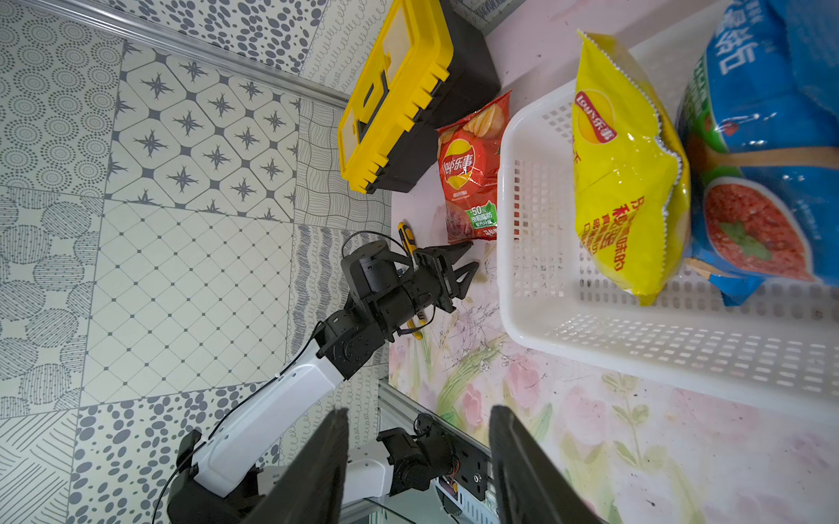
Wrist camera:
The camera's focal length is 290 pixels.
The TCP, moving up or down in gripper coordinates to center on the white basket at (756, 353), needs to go 0.078 m down.
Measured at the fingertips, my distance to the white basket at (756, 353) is 0.298 m.
